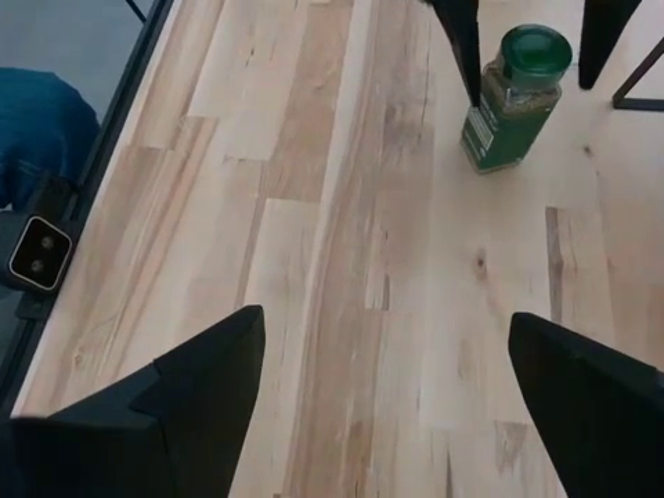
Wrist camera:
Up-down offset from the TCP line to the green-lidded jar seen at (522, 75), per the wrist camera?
Up 61 mm
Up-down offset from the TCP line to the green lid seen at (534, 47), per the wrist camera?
Up 78 mm
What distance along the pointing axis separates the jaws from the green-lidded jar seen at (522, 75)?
202 mm
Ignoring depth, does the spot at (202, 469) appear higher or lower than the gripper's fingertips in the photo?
Lower
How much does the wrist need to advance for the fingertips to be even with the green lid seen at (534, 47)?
210 mm
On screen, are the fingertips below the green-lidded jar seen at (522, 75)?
Yes
